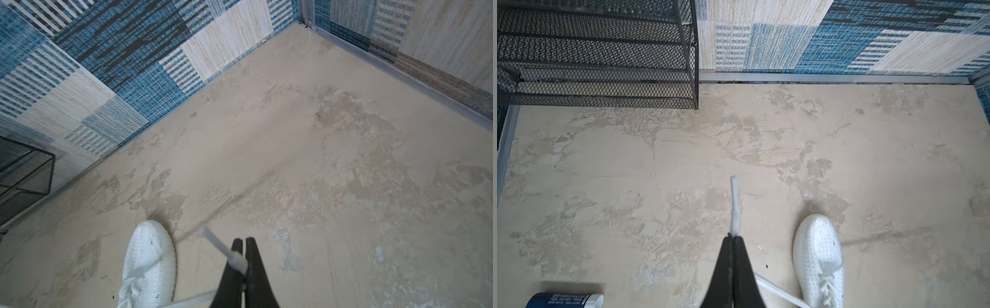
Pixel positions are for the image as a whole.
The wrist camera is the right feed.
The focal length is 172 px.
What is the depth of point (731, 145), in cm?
36.6
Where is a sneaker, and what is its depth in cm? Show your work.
Position in the image: (818, 256)
Endpoints: (793, 265), (841, 259)
Apparent size = √((841 − 793)² + (265 − 259)²) = 48 px
Physical size ≈ 8.6 cm
Depth = focal length × physical size ÷ apparent size = 172 × 8.6 ÷ 48 = 30.8 cm
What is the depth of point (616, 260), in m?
0.298
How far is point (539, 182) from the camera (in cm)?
31.2
